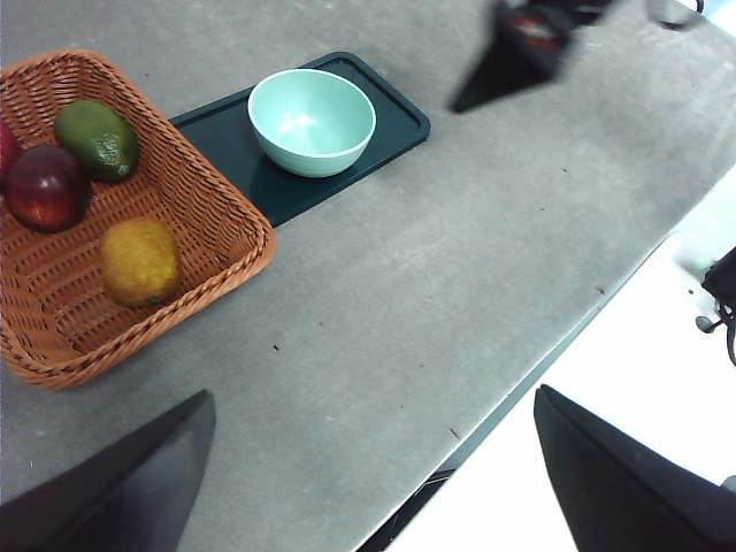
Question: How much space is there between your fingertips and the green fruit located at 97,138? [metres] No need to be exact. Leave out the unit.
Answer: 0.41

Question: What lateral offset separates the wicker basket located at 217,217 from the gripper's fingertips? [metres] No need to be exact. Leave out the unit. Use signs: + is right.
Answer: -0.13

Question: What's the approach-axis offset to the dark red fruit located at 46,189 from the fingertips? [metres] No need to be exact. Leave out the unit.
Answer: 0.29

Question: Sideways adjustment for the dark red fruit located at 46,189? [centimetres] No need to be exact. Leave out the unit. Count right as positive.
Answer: -25

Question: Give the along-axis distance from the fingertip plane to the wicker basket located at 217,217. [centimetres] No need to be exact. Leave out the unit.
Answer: 32

